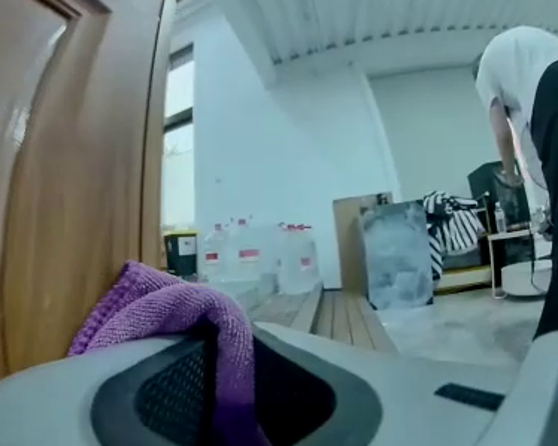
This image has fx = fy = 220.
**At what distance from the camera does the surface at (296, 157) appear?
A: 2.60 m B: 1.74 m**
A

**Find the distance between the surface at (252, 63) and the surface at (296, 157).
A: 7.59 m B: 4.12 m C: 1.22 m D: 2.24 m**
C

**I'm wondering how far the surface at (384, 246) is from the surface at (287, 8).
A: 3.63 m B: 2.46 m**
B

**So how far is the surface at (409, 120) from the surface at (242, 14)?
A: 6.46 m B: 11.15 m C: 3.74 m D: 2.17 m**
D

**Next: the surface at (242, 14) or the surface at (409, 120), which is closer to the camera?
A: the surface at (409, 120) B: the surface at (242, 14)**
B

